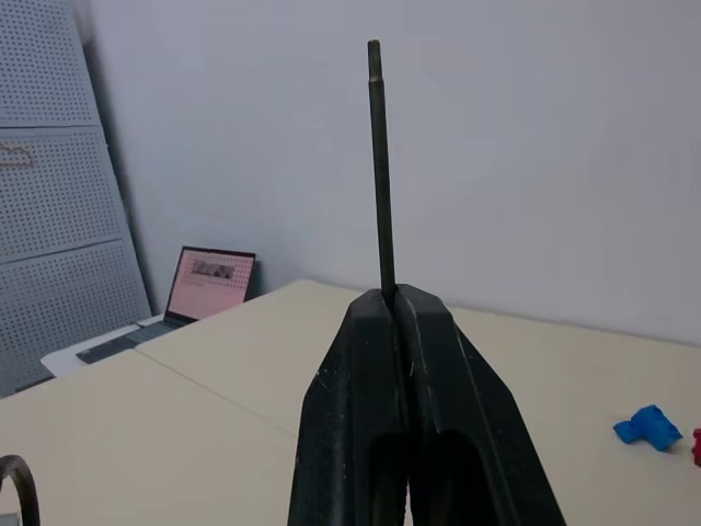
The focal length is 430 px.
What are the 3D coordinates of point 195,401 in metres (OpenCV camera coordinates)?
(-0.190, 0.177, 0.543)

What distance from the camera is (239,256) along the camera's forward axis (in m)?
1.11

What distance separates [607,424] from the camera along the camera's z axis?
42.2cm

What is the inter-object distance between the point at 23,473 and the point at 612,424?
475mm

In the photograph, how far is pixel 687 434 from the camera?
400 millimetres

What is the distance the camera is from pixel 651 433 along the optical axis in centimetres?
38.2

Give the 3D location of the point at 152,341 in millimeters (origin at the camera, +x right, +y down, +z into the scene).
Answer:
(-336, 138, 747)

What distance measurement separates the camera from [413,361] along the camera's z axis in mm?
69

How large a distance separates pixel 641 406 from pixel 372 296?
48.8cm

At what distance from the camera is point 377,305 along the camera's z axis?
0.280ft

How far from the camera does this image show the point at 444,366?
66mm

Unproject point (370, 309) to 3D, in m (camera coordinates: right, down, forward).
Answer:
(0.005, 0.009, 0.083)

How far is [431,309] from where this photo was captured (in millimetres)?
80

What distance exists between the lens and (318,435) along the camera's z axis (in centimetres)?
6.1

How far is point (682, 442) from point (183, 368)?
0.60 m
